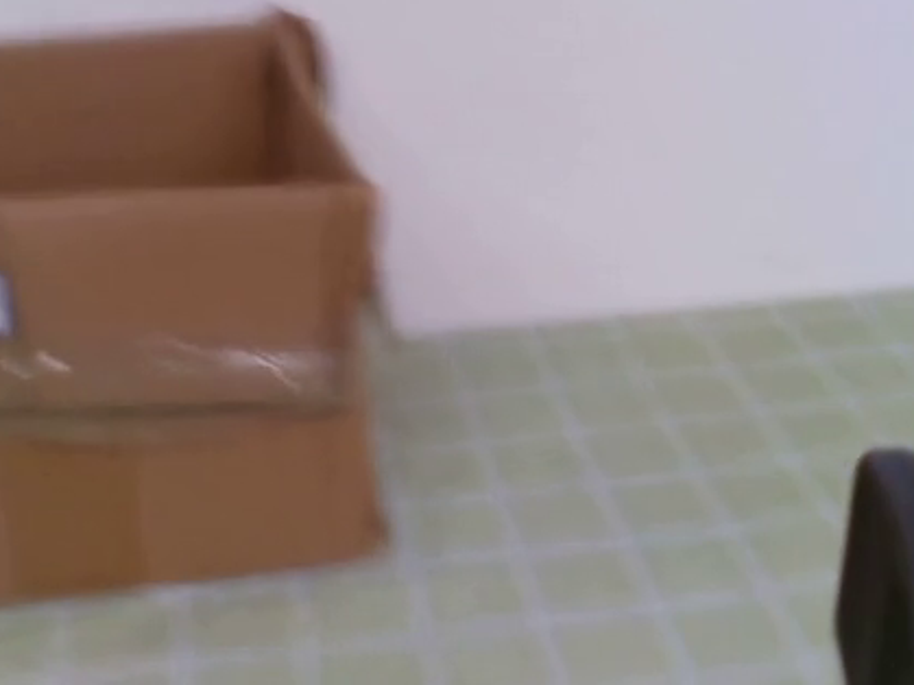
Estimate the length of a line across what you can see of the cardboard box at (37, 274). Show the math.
True span ≈ 26.0 cm
Endpoints: (17, 43), (65, 593)
Span in pixels = √((65 - 17)² + (593 - 43)²) = 552 px
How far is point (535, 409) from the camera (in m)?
0.694
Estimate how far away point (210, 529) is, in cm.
56.4
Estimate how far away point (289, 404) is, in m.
0.526
